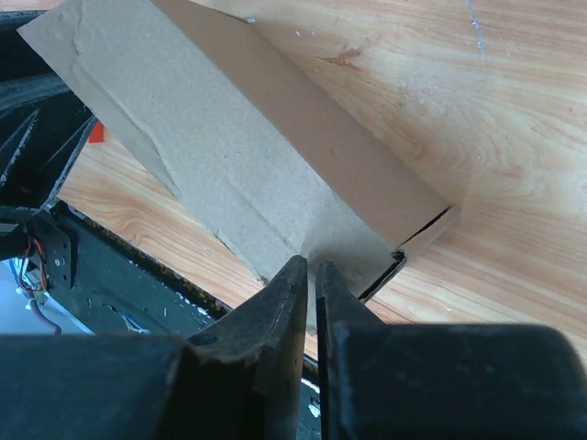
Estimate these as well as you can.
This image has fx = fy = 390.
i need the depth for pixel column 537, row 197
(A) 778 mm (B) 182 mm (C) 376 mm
(B)
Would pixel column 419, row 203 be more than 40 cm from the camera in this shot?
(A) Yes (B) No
(B)
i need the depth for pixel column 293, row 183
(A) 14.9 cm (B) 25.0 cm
(A)
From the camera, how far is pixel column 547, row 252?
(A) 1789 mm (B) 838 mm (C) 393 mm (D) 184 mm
(D)
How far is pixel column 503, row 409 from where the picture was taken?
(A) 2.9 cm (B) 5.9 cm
(A)
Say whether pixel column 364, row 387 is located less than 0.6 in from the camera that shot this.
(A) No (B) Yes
(A)
